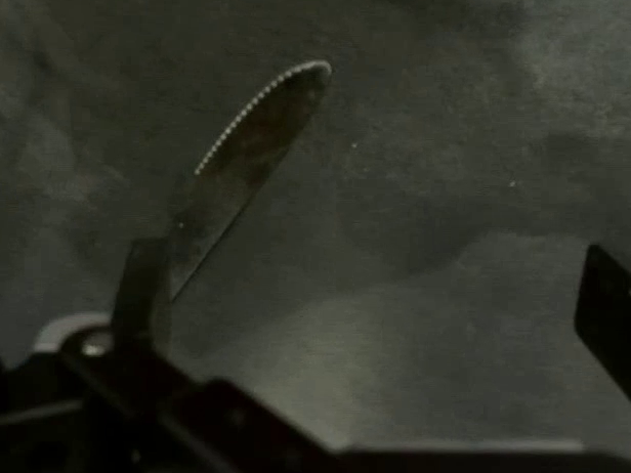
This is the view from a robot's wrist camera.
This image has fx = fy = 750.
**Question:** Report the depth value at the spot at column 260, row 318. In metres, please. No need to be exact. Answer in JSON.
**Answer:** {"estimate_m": 0.25}

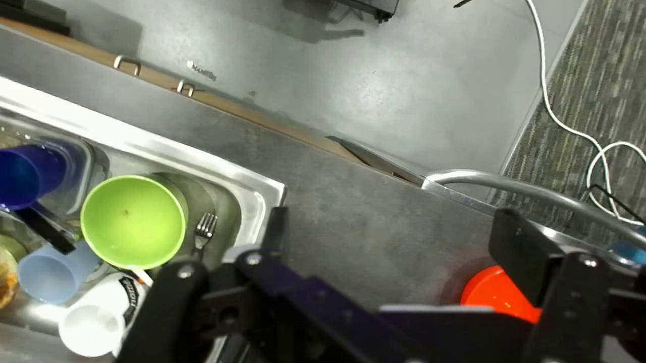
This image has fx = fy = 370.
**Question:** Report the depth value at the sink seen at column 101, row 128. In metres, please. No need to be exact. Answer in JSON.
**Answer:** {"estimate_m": 0.45}

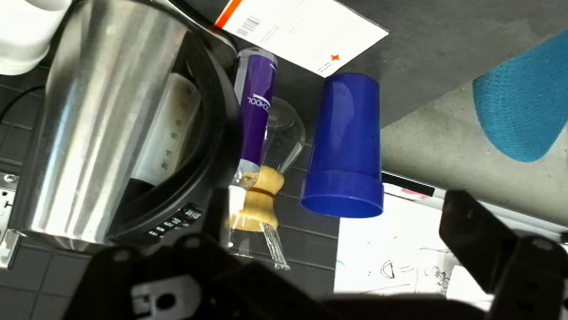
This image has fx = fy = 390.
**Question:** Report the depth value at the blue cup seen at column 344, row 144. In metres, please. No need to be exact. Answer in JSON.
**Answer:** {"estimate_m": 0.41}

